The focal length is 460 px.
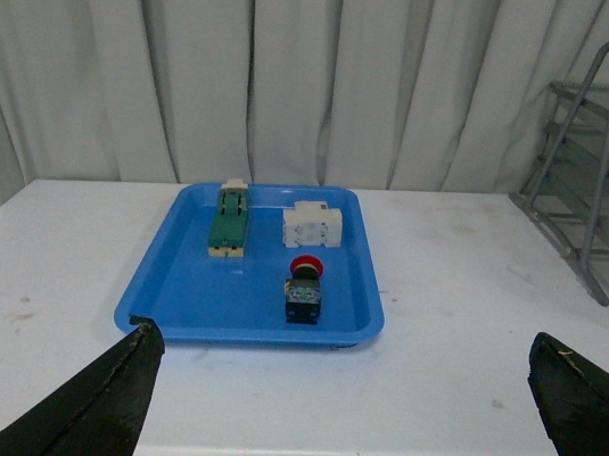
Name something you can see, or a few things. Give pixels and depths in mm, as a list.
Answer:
- blue tray (196, 293): 512 mm

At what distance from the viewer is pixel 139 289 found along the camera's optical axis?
0.465 metres

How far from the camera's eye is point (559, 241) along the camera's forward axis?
0.620 meters

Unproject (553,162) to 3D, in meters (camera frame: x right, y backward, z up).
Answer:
(0.354, -0.648, 0.094)

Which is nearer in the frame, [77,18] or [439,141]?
[77,18]

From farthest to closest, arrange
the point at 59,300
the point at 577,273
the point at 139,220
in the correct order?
1. the point at 139,220
2. the point at 577,273
3. the point at 59,300

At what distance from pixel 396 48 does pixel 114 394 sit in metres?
0.625

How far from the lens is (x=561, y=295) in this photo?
538 millimetres

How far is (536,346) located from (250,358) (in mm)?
366

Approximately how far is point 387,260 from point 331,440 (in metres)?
0.269

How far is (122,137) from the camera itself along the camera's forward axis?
27.20 inches

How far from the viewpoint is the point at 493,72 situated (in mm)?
633

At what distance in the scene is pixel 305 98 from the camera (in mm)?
656

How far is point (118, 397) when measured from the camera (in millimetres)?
80

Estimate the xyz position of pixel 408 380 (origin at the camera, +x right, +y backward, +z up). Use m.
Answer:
(0.096, -0.421, -0.142)

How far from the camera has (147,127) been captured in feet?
2.244

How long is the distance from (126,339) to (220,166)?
25.51 inches

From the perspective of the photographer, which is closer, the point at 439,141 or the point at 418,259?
the point at 418,259
